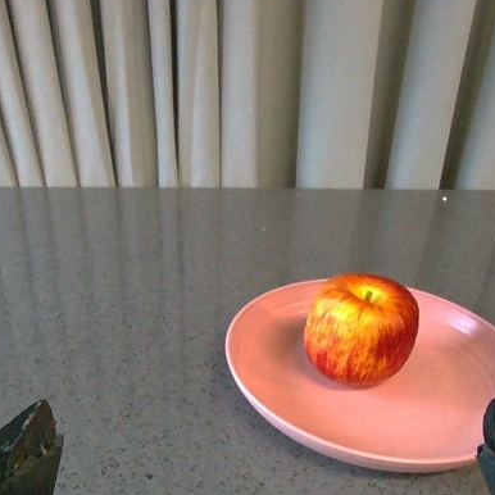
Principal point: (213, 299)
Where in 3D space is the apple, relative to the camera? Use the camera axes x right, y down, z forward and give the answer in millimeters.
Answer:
[89, 9, 303]
